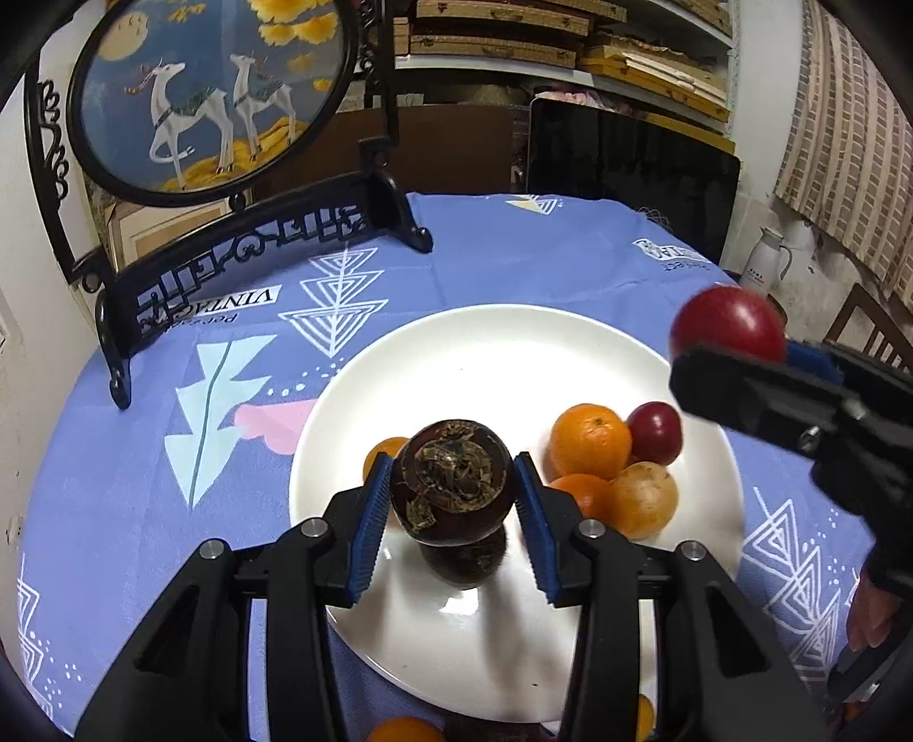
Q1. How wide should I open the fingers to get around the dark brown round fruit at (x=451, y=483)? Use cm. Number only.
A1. 4

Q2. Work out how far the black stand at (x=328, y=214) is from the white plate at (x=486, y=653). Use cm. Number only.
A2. 43

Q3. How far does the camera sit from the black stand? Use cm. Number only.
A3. 36

